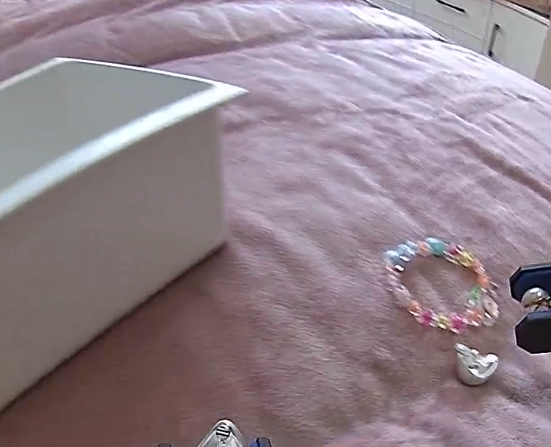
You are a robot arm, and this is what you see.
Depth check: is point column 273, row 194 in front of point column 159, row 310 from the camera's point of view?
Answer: No.
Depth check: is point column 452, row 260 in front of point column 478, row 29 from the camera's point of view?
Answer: Yes.
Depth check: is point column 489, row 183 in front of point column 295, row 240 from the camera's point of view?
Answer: No.
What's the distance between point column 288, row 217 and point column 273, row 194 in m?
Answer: 0.027 m.
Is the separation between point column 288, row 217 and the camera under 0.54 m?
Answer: Yes.
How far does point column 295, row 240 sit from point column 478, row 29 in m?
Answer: 1.633 m.
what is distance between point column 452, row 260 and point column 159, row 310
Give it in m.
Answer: 0.189 m.
